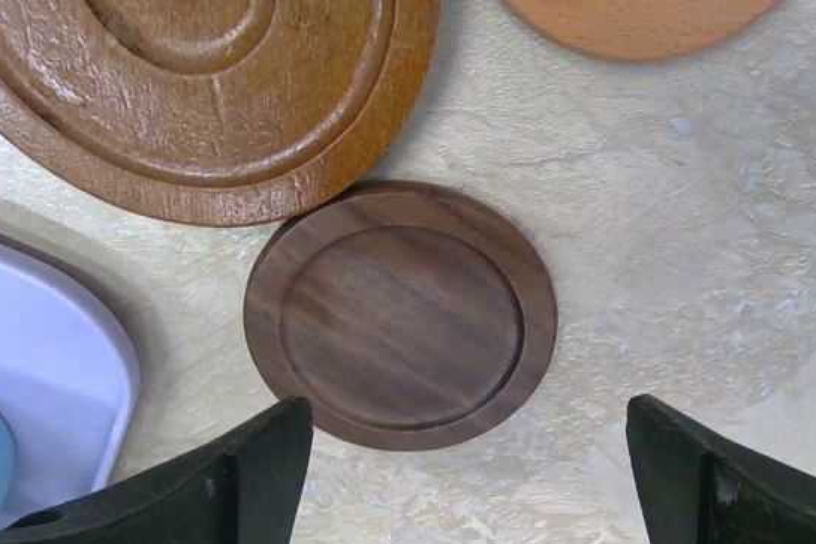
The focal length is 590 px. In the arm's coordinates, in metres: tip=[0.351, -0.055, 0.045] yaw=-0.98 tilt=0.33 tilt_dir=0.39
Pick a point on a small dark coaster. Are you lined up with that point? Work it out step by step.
Small dark coaster: pixel (400, 313)
Going straight down, the gripper lands at: (462, 343)
Offset right in the picture ≈ -0.017 m
Offset up in the picture ≈ 0.010 m
Picture right, in the arm's axes = (cos(yaw), sin(yaw)) = (cos(-0.98), sin(-0.98)) = (0.557, -0.830)
Picture up, in the arm's axes = (-sin(yaw), cos(yaw)) = (0.830, 0.557)
Move = offset right · picture right + offset up · picture up = -0.017 · (0.557, -0.830) + 0.010 · (0.830, 0.557) = (-0.001, 0.020) m
Goal = tip + move = (0.351, -0.055) + (-0.001, 0.020) = (0.350, -0.035) m
Length of the move = √((-0.001)² + 0.020²) = 0.02002 m
Lined up (within 0.02 m)? 0.02002 ≥ 0.02, so no
